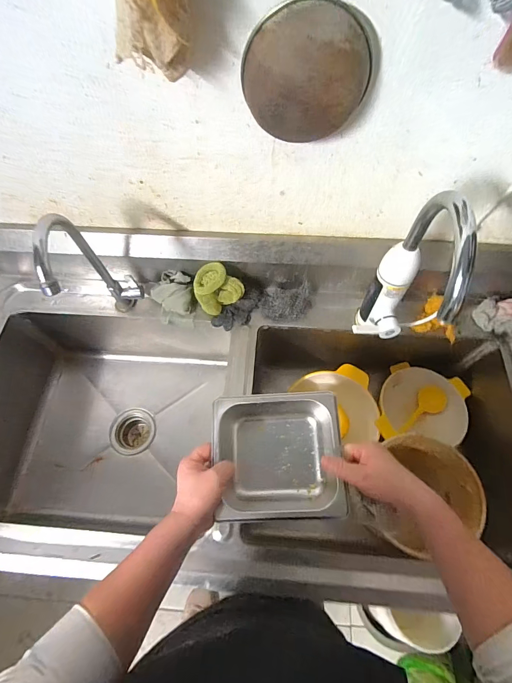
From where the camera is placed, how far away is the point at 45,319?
2.813ft

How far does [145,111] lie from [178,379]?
24.21 inches

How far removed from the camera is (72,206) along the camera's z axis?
0.647m

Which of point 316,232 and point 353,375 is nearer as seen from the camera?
point 316,232

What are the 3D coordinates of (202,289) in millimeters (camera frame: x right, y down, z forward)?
(-109, -106, 703)

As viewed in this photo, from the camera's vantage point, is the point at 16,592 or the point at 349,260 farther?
the point at 16,592

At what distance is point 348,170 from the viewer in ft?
1.797

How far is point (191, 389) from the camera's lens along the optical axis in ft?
2.973

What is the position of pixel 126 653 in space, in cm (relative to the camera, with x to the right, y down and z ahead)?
(-12.9, 31.0, 34.0)

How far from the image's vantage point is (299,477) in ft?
1.651

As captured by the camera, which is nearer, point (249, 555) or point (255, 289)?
point (249, 555)

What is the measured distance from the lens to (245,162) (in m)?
0.534

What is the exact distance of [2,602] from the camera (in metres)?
1.191

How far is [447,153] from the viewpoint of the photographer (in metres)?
0.506

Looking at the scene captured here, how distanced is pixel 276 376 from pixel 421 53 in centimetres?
67.1

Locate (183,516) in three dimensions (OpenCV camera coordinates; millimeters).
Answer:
(-85, 206, 403)

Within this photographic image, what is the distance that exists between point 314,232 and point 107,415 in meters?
0.676

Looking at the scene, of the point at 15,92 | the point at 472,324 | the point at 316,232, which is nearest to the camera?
the point at 15,92

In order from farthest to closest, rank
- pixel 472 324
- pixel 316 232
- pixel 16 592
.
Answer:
1. pixel 16 592
2. pixel 472 324
3. pixel 316 232

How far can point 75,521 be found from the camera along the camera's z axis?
78.1 cm

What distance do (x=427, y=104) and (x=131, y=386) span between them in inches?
33.55

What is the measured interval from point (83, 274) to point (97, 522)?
579 millimetres

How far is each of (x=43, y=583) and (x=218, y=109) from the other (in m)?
1.598
